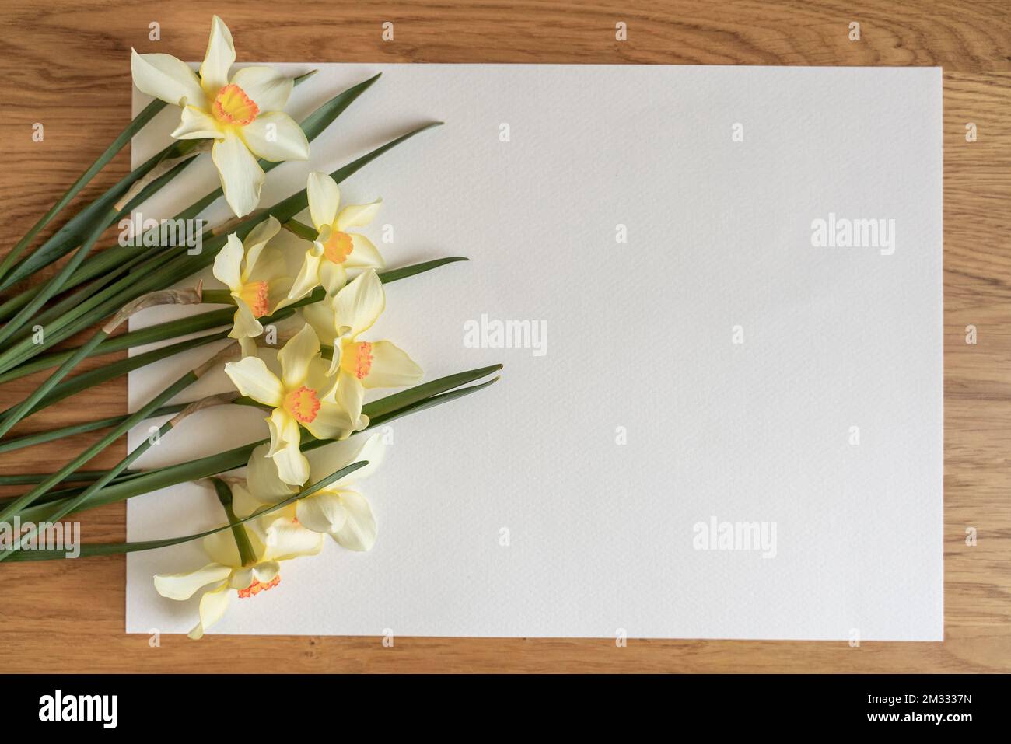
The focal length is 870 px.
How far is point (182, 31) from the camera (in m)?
0.463
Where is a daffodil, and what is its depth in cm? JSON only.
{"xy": [228, 112], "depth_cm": 42.9}
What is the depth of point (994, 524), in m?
0.468
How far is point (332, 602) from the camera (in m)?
0.461
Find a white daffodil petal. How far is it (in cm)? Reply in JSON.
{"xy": [238, 174], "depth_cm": 43.1}
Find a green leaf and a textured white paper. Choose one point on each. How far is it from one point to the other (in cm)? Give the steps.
Green leaf: pixel (246, 450), depth ≈ 44.5 cm
Textured white paper: pixel (624, 361), depth ≈ 46.6 cm
Gap across the image ≈ 20.0 cm
Depth gap = 46.6 − 44.5 = 2.1 cm
Total distance = √(gap across the image² + depth gap²) = √(20.0² + 2.1²) = 20.1 cm
